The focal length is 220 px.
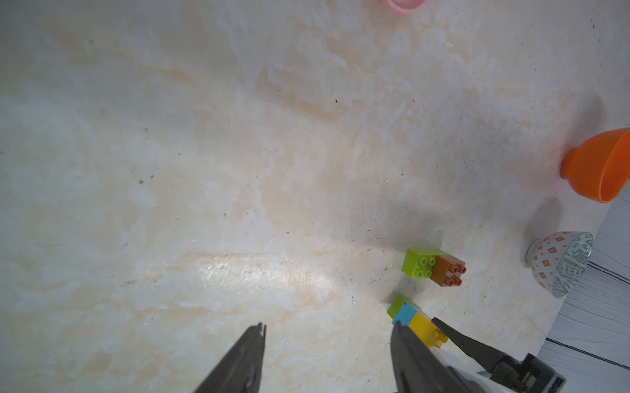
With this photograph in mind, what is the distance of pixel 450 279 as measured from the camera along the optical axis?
26.8 cm

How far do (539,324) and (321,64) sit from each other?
74.7 cm

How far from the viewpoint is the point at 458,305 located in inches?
14.36

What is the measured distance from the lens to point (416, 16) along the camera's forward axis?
0.208 metres

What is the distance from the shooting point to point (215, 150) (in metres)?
0.171

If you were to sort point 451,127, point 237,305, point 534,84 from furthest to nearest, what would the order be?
point 534,84
point 451,127
point 237,305

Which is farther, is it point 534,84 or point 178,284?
point 534,84

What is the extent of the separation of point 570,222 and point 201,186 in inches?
26.37

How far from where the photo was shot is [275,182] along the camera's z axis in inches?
7.72

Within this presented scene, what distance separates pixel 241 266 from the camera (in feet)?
0.667

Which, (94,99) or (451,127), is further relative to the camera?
(451,127)

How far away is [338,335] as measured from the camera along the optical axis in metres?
0.274

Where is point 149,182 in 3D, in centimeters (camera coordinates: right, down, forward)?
(-12.5, -1.6, 16.0)

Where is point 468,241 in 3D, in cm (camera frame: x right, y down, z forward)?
(22.0, 4.9, 33.0)

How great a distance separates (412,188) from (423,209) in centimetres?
3.6

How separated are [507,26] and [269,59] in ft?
0.928

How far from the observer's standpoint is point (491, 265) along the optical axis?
37.4 centimetres

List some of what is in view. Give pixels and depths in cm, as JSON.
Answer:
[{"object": "lime-green brick", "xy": [397, 305], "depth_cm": 29.3}]
